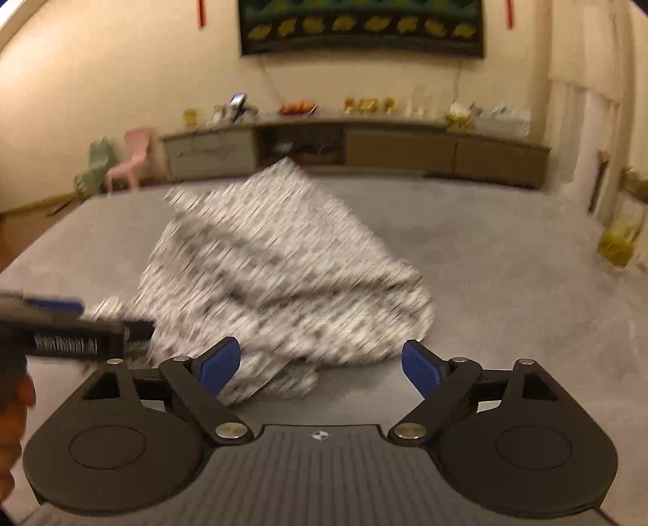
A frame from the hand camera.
Which one is deeper in the image, the surface at (207, 29) or the surface at (222, 212)?
(1) the surface at (222, 212)
(2) the surface at (207, 29)
=> (2)
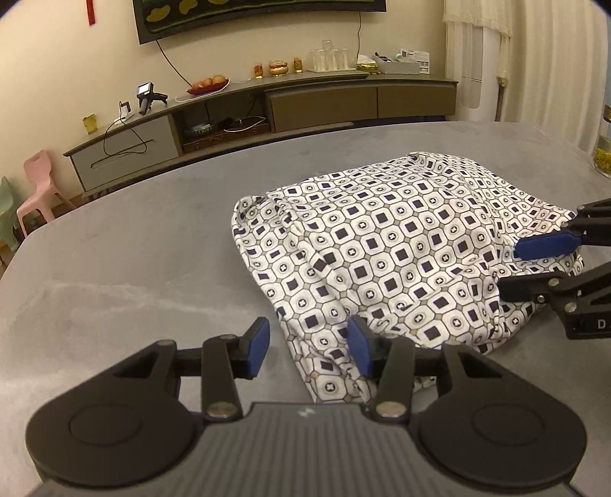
Which one is deeper in the image, the surface at (140, 167) or the surface at (412, 111)?
(1) the surface at (140, 167)
(2) the surface at (412, 111)
=> (2)
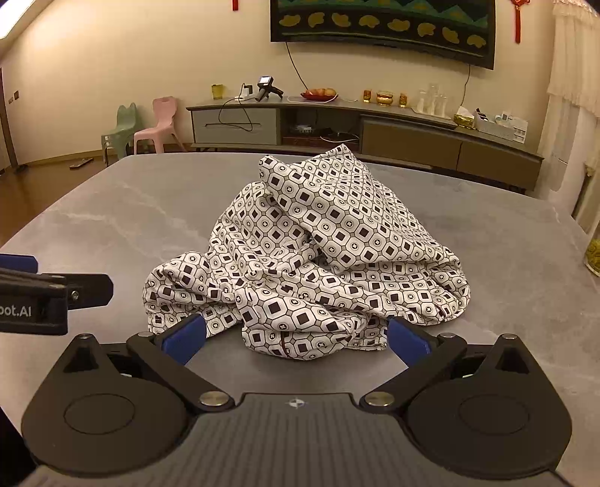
Which one is deeper in the image, the surface at (343, 92) or the surface at (331, 347)?
(1) the surface at (331, 347)
(2) the surface at (343, 92)
=> (2)
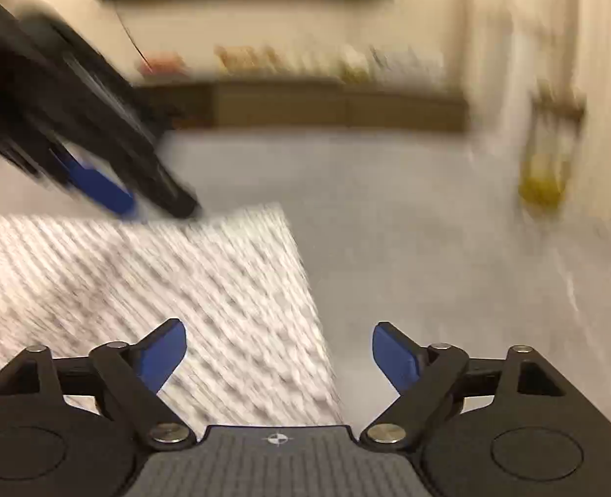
Which one is deeper in the image, the surface at (451, 146) or the surface at (293, 24)?
(1) the surface at (451, 146)
(2) the surface at (293, 24)
=> (2)
